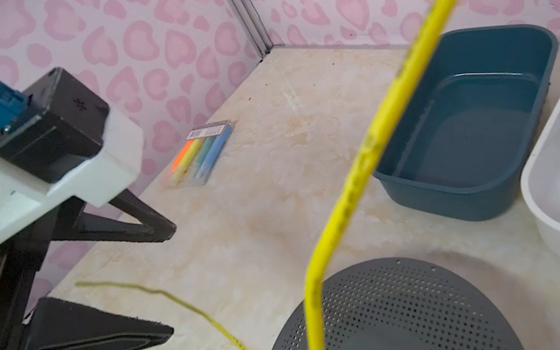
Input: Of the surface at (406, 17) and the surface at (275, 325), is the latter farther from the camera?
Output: No.
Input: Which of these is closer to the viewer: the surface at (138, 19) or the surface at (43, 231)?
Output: The surface at (43, 231).
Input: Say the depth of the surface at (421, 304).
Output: About 288 millimetres.
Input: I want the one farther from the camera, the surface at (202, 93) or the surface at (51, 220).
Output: The surface at (202, 93).
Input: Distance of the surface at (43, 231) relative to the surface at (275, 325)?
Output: About 274 millimetres.
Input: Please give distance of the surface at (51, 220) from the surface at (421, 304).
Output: About 249 millimetres.
